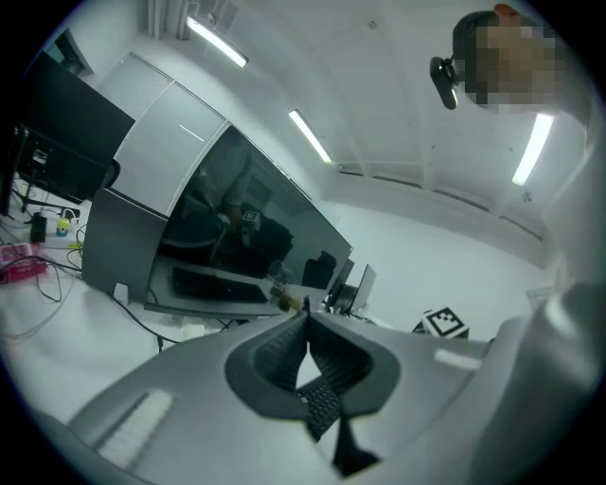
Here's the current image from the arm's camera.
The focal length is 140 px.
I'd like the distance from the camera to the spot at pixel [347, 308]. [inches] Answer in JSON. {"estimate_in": 49.3}
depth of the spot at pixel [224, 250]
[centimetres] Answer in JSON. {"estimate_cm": 26.0}
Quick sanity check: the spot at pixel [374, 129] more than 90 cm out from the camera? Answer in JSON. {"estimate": true}
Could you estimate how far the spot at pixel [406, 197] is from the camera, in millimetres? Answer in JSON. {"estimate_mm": 2754}
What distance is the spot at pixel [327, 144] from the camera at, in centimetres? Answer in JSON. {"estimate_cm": 307.8}
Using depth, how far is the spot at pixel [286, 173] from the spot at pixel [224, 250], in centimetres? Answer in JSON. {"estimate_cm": 324.4}
